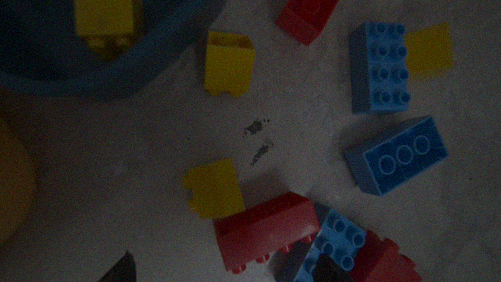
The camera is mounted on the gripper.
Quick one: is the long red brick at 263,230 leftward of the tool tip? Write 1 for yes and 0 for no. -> 0
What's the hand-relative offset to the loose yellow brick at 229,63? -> 0.2 in to the right, 2.5 in up and 3.4 in forward.
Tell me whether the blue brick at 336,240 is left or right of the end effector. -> Right.
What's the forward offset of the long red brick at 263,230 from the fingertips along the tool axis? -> Around 1.4 in.
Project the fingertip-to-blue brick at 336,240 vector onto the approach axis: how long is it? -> Around 1.7 in.
